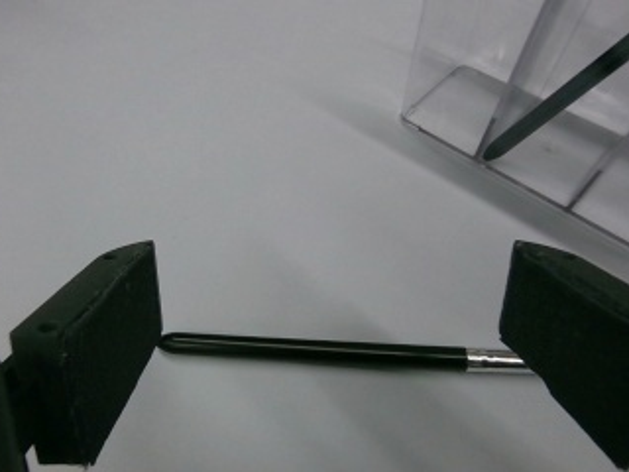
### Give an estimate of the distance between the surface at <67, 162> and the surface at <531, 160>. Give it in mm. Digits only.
201

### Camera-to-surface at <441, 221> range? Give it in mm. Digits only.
175

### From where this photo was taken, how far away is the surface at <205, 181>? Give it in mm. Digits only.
185

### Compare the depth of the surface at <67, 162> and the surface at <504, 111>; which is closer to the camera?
surface at <504, 111>

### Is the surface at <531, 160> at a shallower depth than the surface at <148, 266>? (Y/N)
N.

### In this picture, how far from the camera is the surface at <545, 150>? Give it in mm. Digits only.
165

